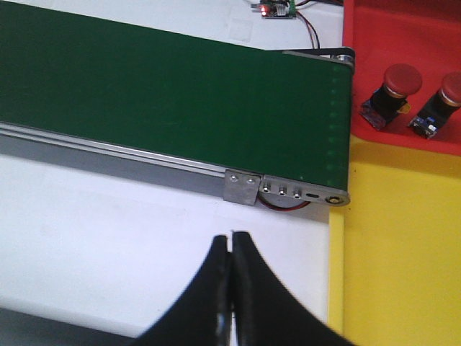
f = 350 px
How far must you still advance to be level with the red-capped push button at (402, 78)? 27.3 centimeters
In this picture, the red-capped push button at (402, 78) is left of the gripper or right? right
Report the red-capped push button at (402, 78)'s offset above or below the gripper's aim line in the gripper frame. up: 2.5 centimeters
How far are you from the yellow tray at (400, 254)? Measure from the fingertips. 30.3 centimeters
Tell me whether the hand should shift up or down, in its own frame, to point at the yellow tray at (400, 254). down
